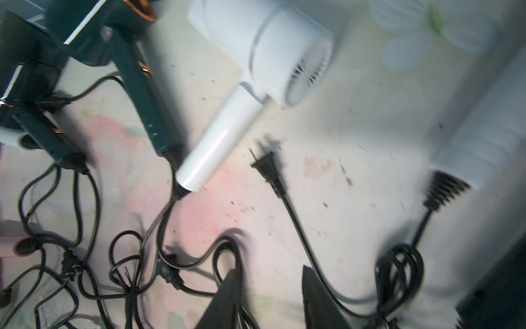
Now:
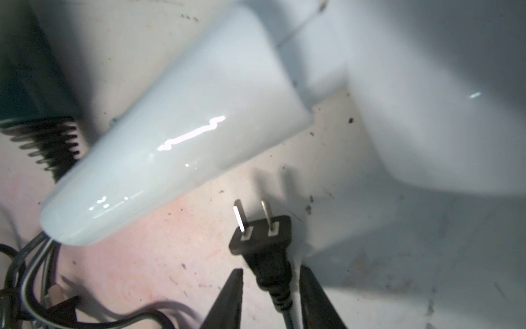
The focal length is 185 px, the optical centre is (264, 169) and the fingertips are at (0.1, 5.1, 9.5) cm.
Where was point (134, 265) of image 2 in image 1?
[207, 216]
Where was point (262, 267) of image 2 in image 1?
[264, 171]
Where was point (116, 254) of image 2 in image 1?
[198, 213]
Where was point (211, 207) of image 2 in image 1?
[241, 164]
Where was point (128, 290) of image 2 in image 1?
[204, 235]
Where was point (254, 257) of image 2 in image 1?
[261, 167]
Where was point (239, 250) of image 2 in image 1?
[254, 165]
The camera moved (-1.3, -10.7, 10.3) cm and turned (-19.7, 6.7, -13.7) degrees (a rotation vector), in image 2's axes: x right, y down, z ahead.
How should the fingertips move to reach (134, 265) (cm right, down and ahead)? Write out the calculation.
Same point in image 1: (207, 216)
Lens distortion: small
Corrected for the turn = (207, 216) rotated by (19.7, -6.7, 13.7) degrees = (181, 135)
Parallax in y = 135 − 265 = -130 px
Pixels from centre = 135 − 169 = -34 px
Depth = (focal length × move down − pixels from centre × move ahead) ÷ parallax = (185 × (-10.7) − (-34) × 10.3) ÷ (-130) = (-1979.5 − (-350.2)) ÷ (-130) = -1629.3 ÷ (-130) = 12.5 cm
Right of the camera ≈ -8.8 cm
Down from the camera ≈ 6.1 cm
From the fingertips = (right, down, depth) − fingertips = (-8.8, 6.1, 12.5) − (0.1, 5.1, 9.5) = (-8.9, 1.0, 3.0) cm
Between the fingers? no
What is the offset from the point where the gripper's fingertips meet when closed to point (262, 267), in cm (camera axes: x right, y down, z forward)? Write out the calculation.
Same point in image 1: (264, 171)
Lens distortion: small
Corrected for the turn = (264, 171) rotated by (19.7, -6.7, 13.7) degrees = (249, 103)
Parallax in y = 103 − 267 = -164 px
Pixels from centre = 103 − 169 = -66 px
Depth = (focal length × move down − pixels from centre × move ahead) ÷ parallax = (185 × (-10.7) − (-66) × 10.3) ÷ (-164) = (-1979.5 − (-679.8)) ÷ (-164) = -1299.7 ÷ (-164) = 7.9 cm
Right of the camera ≈ -0.1 cm
Down from the camera ≈ 3.9 cm
From the fingertips = (right, down, depth) − fingertips = (-0.1, 3.9, 7.9) − (0.1, 5.1, 9.5) = (-0.2, -1.2, -1.6) cm
Between the fingers? maybe
